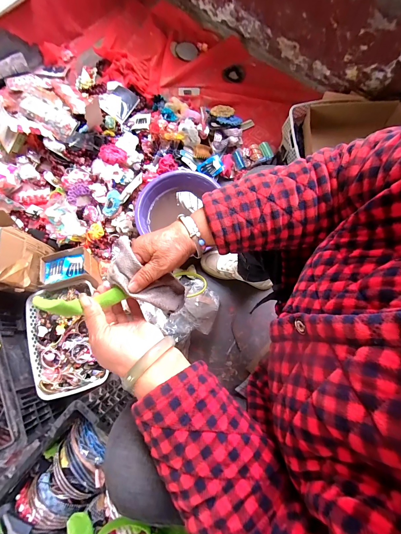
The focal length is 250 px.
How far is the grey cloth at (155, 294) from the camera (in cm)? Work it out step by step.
Opposite edges: (113, 249), (181, 307)
Real size ≈ 12.4 cm
Apparent size = √((181 - 113)² + (307 - 249)²) = 89 px
Distance = focal length · real size / apparent size = 250 · 12.4 / 89 = 34.8 cm
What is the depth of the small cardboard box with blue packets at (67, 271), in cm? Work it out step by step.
Opposite edges: (39, 272), (101, 268)
Real size ≈ 18.7 cm
Apparent size = √((101 - 39)² + (272 - 268)²) = 62 px
Distance = focal length · real size / apparent size = 250 · 18.7 / 62 = 75.4 cm
